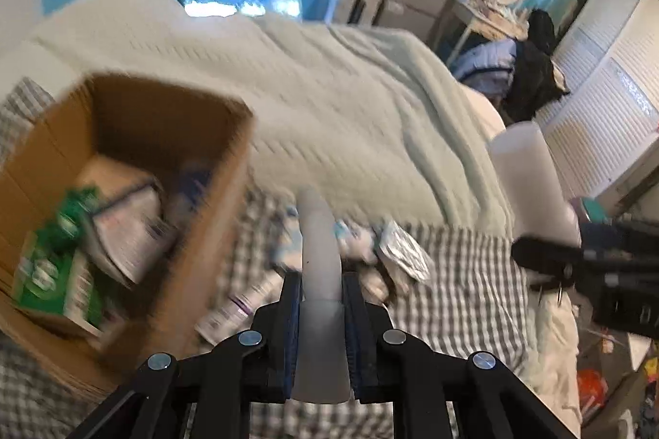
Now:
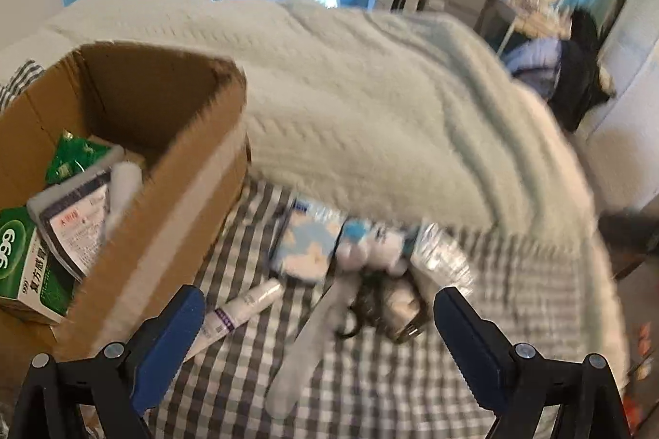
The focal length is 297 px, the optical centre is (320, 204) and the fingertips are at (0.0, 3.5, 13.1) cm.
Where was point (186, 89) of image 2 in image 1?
[199, 121]
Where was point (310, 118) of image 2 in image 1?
[292, 137]
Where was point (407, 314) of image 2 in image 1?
[380, 294]
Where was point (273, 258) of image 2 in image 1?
[273, 255]
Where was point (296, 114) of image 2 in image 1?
[281, 133]
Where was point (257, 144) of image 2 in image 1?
[252, 162]
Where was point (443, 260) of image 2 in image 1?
[403, 251]
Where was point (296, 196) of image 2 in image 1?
[286, 203]
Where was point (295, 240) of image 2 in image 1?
[290, 240]
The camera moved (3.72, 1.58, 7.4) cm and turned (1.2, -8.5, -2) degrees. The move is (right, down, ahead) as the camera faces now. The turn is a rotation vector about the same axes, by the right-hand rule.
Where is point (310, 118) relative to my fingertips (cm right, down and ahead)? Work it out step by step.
Same point in image 1: (292, 137)
Lens distortion: small
Without the rotation = (292, 137) rotated by (-1.2, 8.5, 2) degrees = (338, 144)
Disparity in x = 338 − 310 = 28 px
Pixels from centre = 338 − 320 = 18 px
Depth = (focal length × move right − pixels from centre × move ahead) ÷ disparity = (297 × 3.72 − 18 × 7.4) ÷ 28 = (1104.84 − 133.2) ÷ 28 = 971.64 ÷ 28 = 34.7 cm
Right of the camera ≈ -1.2 cm
Down from the camera ≈ -10.3 cm
From the fingertips = (right, down, depth) − fingertips = (-1.2, -10.3, 34.7) − (0.0, 3.5, 13.1) = (-1.2, -13.8, 21.6) cm
Is that point where the fingertips would close? no
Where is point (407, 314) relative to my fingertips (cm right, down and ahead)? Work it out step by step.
Same point in image 1: (380, 294)
Lens distortion: too large to triangulate
Estimated depth ≈ 26.6 cm
Right of the camera ≈ 8.5 cm
Down from the camera ≈ 10.8 cm
From the fingertips = (right, down, depth) − fingertips = (8.5, 10.8, 26.6) − (0.0, 3.5, 13.1) = (8.5, 7.3, 13.5) cm
Is that point where the fingertips would close? no
